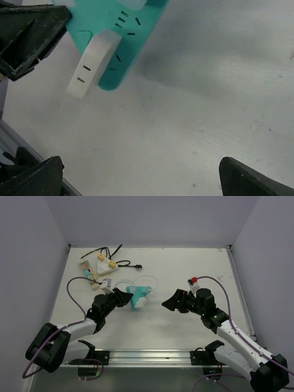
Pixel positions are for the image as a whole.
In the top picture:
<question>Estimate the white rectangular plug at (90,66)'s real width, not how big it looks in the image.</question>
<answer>23 mm</answer>
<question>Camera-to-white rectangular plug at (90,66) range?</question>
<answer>240 mm</answer>
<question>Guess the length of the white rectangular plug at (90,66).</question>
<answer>70 mm</answer>
